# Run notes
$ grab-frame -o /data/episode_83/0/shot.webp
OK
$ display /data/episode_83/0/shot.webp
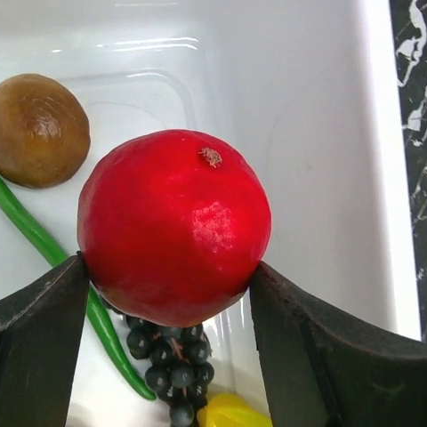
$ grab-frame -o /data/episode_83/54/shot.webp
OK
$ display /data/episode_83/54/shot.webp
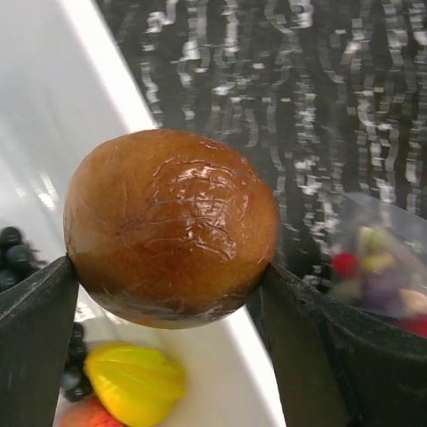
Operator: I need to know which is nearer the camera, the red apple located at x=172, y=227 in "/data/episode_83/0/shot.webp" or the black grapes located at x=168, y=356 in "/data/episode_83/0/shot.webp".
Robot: the red apple
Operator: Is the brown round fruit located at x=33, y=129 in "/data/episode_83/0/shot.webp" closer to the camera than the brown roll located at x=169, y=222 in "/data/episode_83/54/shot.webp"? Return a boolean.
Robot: false
